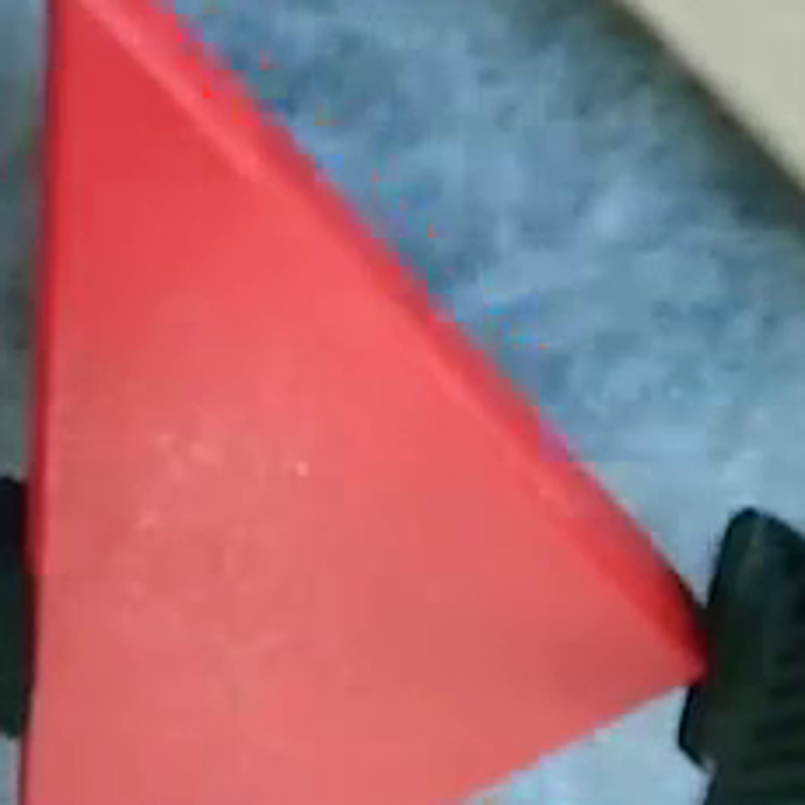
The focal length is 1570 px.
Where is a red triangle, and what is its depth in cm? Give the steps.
Pixel: (337, 589)
Opposite edges: (32, 468), (595, 488)
Span in the image = √((595 - 32)² + (488 - 468)²) = 563 px
Real span ≈ 3.8 cm
Depth = focal length · real span / span in the image = 1570 · 3.8 / 563 = 10.6 cm
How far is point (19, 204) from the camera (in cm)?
11.5
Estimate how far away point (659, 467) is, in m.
0.125
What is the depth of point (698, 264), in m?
0.114
